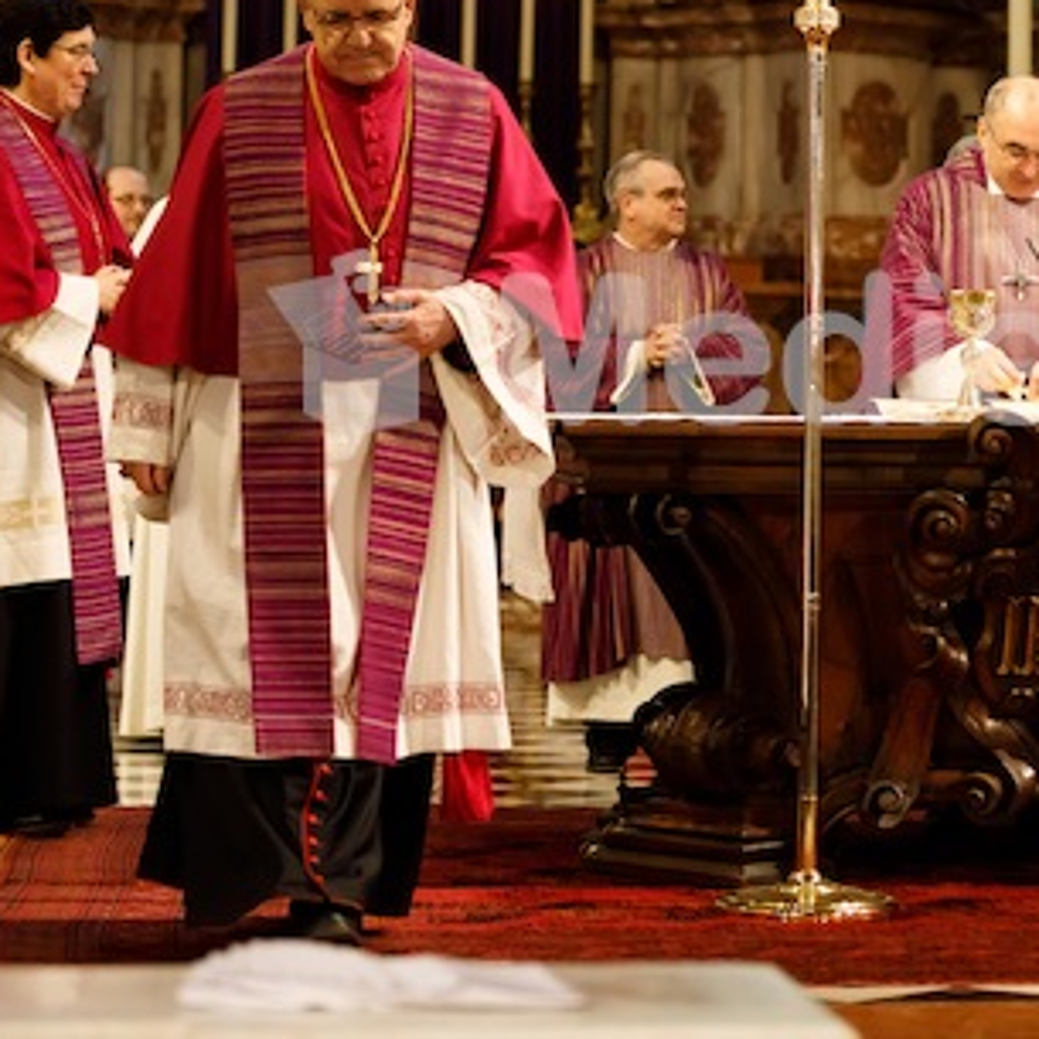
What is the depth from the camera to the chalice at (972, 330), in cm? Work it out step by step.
Edge pixels: (972, 288), (972, 408)
Real size parallel to the image plane ≈ 25.0 cm
Apparent size = 408 − 288 = 120 px
Focal length ≈ 6080 px
Distance from the camera = focal length × real size ÷ apparent size = 6080 × 25.0 ÷ 120 = 1266.7 cm
